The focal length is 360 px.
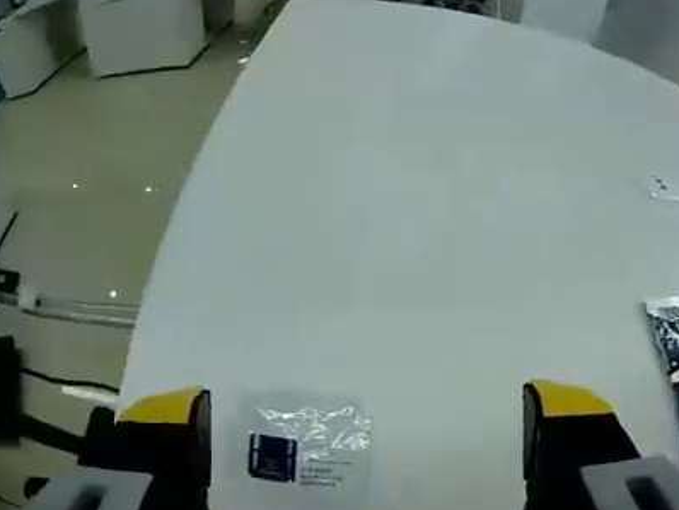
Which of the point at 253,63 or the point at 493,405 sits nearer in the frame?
the point at 493,405

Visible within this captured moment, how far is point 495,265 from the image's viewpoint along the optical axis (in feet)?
0.721

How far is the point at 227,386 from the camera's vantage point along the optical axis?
0.556 ft

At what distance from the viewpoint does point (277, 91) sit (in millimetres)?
347

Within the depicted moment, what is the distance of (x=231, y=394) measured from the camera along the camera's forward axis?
0.167 meters

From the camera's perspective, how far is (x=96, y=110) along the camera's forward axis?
5.486 feet

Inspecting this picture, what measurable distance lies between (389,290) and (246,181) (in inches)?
5.31

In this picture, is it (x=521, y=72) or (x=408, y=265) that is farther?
(x=521, y=72)

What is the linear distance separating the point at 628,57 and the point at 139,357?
11.633ft

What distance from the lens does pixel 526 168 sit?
0.285 meters

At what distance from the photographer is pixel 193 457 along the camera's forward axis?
74 millimetres

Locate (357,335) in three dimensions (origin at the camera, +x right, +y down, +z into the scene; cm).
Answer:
(0.9, 4.3, 19.0)

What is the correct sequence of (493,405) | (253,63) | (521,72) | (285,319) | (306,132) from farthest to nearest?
1. (521,72)
2. (253,63)
3. (306,132)
4. (285,319)
5. (493,405)

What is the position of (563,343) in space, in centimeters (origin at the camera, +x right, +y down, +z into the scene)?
(13.5, 5.7, 18.4)

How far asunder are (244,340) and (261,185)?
12.1 centimetres

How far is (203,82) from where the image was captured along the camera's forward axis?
1836mm

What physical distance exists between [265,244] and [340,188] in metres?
0.071

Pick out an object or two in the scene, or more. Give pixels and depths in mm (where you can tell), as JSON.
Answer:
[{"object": "small clear plastic packet", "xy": [301, 437]}, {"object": "white table", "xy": [483, 188], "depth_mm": 264}]
